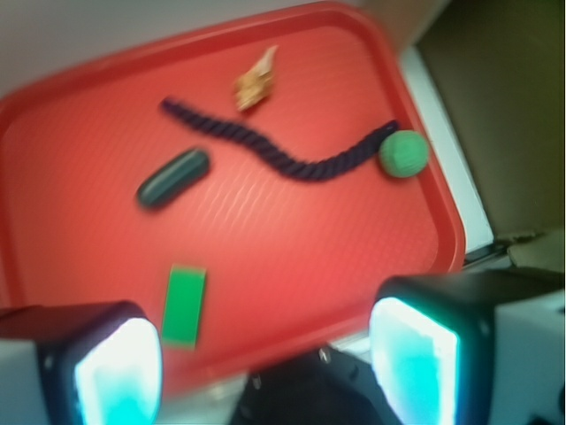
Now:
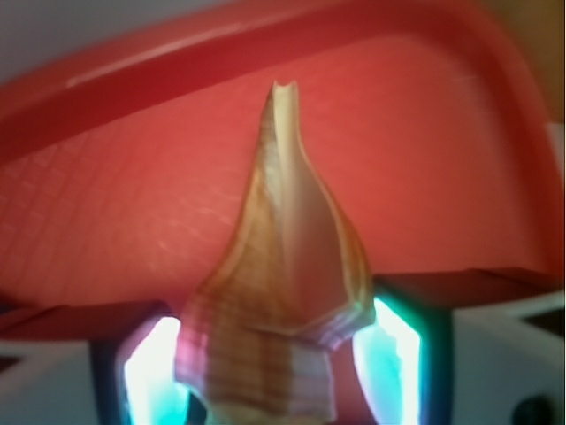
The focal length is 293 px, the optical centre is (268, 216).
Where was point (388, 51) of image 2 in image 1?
[328, 30]
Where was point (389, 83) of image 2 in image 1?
[327, 43]
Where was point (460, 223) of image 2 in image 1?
[356, 99]
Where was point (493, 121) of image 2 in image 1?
[374, 58]
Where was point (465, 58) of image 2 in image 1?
[362, 32]
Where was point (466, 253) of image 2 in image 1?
[359, 112]
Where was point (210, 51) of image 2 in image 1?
[256, 27]
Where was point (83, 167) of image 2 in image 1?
[206, 67]
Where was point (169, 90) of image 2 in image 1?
[239, 41]
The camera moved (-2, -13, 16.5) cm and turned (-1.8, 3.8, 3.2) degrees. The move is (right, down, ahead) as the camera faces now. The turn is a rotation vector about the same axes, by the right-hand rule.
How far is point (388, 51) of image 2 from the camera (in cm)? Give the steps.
Same point in image 1: (328, 30)
Lens distortion: too large to triangulate
Depth ≈ 11.9 cm
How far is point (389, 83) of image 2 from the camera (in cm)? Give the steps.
Same point in image 1: (327, 43)
Lens distortion: too large to triangulate
Depth ≈ 11.8 cm
